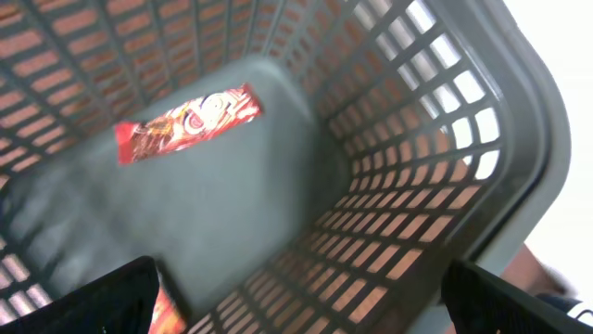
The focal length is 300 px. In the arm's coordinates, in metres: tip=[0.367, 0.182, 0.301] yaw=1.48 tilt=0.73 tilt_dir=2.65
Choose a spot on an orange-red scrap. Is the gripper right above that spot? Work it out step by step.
Orange-red scrap: pixel (168, 306)
Where the gripper would land: (217, 241)
Gap right in the image ≈ -0.046 m
Gap up in the image ≈ -0.063 m
Image right, in the arm's axes = (cos(yaw), sin(yaw)) = (cos(1.48), sin(1.48)) = (0.091, 0.996)
Image up, in the arm's axes = (-sin(yaw), cos(yaw)) = (-0.996, 0.091)
Move = gap right * image right + gap up * image up = -0.046 * (0.091, 0.996) + (-0.063) * (-0.996, 0.091) = (0.059, -0.052) m
New position = tip + move = (0.367, 0.182) + (0.059, -0.052) = (0.426, 0.130) m
Length of the move = sqrt(0.059^2 + (-0.052)^2) = 0.079 m
Lined up (within 0.02 m)? 0.079 >= 0.02, so no
